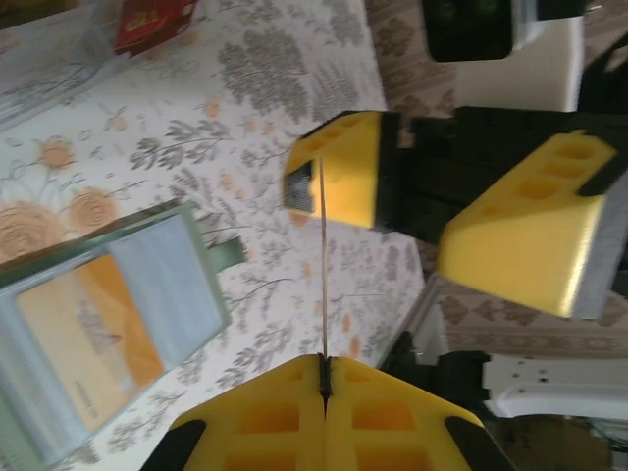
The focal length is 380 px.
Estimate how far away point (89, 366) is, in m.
0.211
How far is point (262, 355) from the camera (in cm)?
35.0
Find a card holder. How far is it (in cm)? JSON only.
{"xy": [196, 293], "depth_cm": 28.4}
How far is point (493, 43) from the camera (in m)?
0.146
